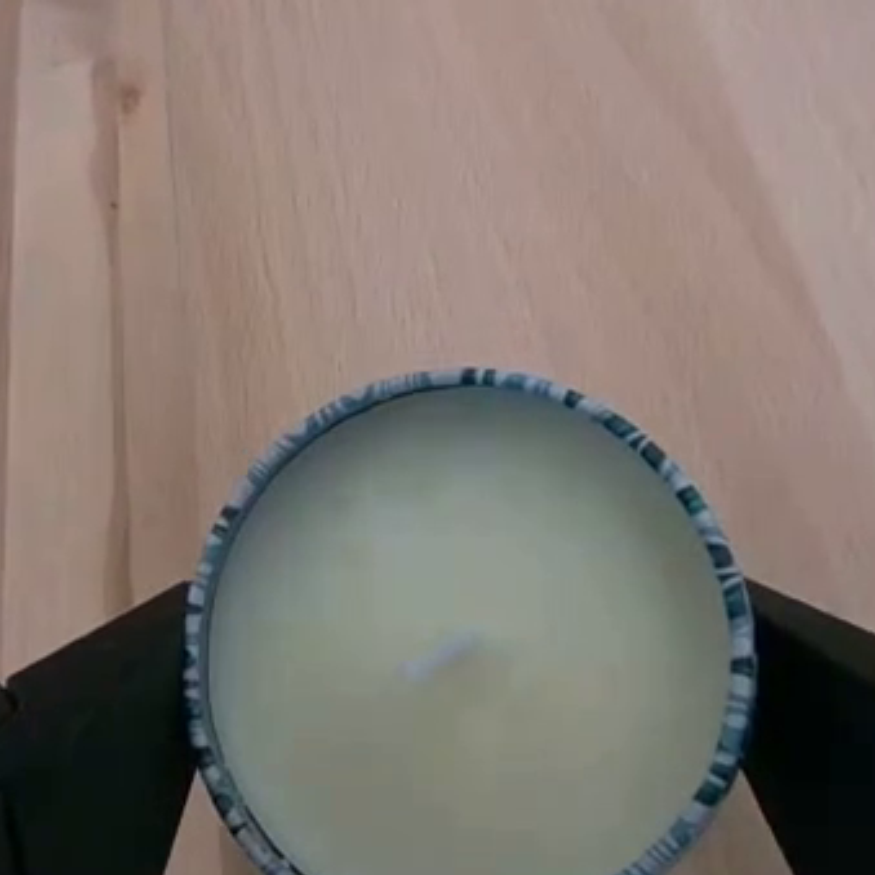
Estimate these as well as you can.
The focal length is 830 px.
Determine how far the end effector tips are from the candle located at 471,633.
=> 1.5 centimetres
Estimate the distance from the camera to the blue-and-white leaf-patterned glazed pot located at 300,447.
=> 9.9 centimetres
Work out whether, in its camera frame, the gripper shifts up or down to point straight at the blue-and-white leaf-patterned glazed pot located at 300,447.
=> Up
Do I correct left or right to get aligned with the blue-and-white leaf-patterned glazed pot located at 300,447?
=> Left
